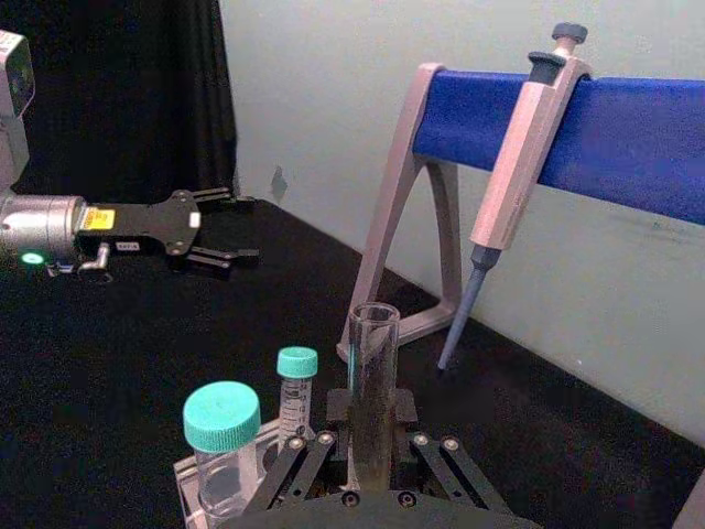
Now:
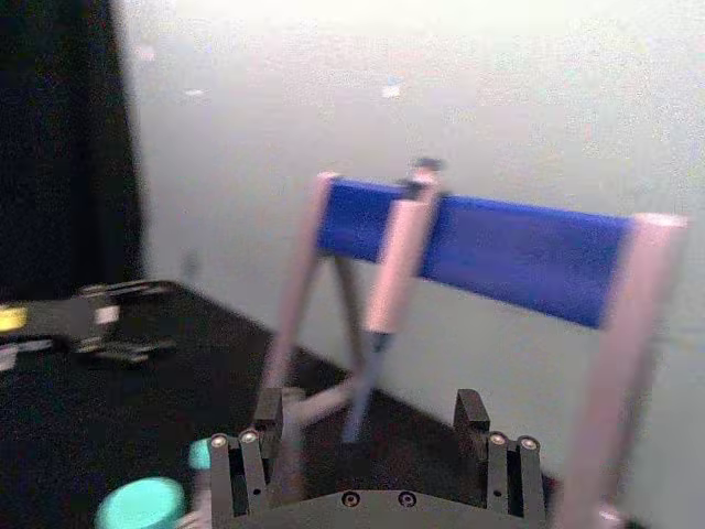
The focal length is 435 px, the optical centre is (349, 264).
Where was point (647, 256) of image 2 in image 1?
out of view
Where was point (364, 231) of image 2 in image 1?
[469, 131]
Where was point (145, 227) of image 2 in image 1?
[235, 144]
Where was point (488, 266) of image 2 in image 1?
[640, 167]
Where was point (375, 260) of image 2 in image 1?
[482, 165]
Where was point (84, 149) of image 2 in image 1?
[176, 63]
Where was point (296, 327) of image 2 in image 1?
[387, 243]
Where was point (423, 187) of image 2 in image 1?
[559, 66]
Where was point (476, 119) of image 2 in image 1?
out of view
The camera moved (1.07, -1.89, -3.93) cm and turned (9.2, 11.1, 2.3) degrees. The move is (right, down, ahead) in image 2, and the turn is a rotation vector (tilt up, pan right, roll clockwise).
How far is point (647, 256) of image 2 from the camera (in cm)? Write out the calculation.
In image 1: out of view, so can't triangulate
Depth ≈ 23.8 cm
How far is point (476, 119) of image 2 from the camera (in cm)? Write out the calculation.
In image 1: out of view, so can't triangulate
Depth ≈ 41.8 cm
